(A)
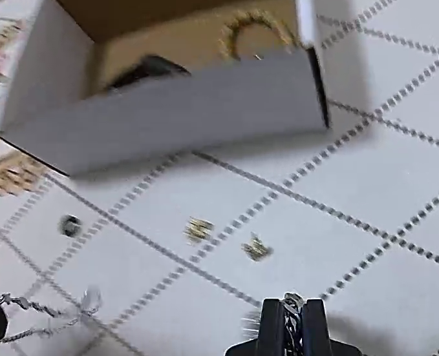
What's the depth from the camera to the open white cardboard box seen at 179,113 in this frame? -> ~192 mm.
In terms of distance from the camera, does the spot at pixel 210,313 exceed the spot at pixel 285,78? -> Yep.
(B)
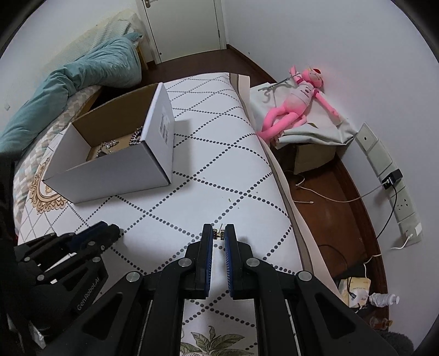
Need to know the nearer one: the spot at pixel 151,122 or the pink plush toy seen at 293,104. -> The spot at pixel 151,122.
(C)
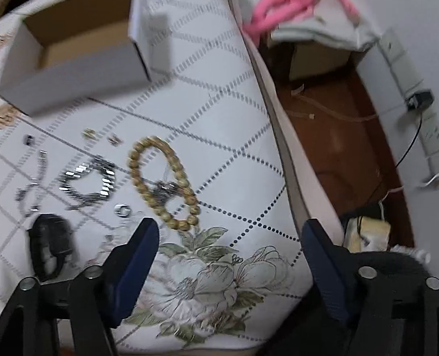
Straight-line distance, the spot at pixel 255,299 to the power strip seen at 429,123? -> ~582 mm.
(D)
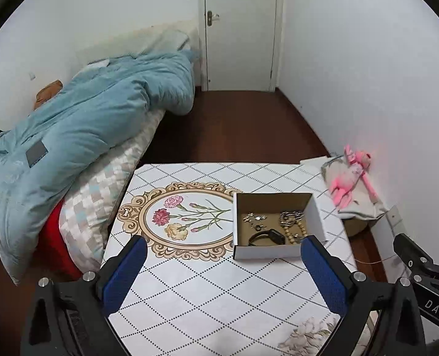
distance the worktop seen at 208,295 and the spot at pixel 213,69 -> ~2262 mm.
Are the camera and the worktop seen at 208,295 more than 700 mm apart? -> Nope.
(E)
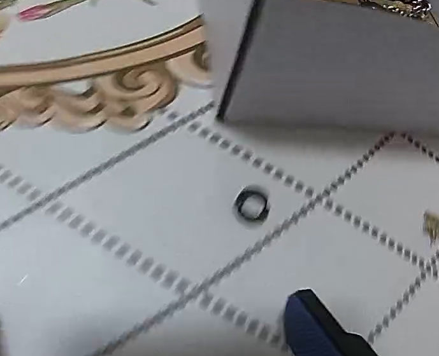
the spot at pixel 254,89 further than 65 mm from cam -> Yep.
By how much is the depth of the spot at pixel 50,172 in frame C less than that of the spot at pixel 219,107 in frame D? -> 1602 mm.
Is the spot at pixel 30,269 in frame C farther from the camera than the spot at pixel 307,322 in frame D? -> Nope.
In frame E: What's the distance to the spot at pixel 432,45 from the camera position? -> ~118 mm.
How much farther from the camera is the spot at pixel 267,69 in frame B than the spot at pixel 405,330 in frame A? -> 837 mm.
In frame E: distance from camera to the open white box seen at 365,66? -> ~129 mm.
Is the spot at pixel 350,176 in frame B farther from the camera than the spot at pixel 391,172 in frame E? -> Yep.
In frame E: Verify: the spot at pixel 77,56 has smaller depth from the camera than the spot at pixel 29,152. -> Nope.
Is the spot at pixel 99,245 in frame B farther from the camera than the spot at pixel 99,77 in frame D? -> Nope.
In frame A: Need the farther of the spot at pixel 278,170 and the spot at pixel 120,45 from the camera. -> The spot at pixel 120,45.
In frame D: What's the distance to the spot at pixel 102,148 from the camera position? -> ~489 mm.
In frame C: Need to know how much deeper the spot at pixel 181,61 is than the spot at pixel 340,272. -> ~181 mm.
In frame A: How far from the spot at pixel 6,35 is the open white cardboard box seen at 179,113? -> ~316 mm.
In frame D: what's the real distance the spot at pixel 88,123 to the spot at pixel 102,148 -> ~91 mm.
